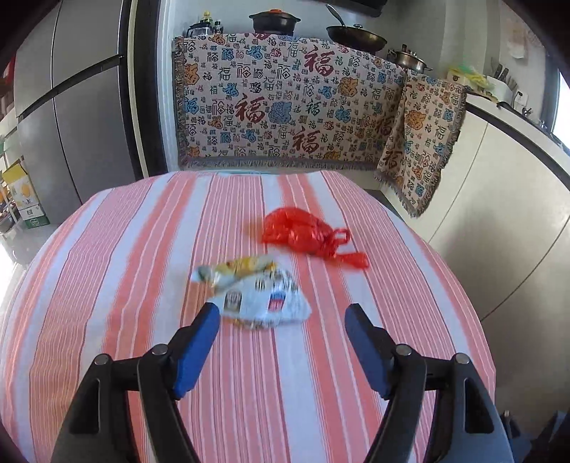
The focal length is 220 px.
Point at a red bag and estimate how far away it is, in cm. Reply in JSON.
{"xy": [294, 227], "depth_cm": 23.1}
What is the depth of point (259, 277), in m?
0.162
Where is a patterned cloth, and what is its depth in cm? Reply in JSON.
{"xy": [258, 98], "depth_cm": 68.8}
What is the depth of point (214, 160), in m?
0.857
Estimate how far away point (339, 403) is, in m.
0.131
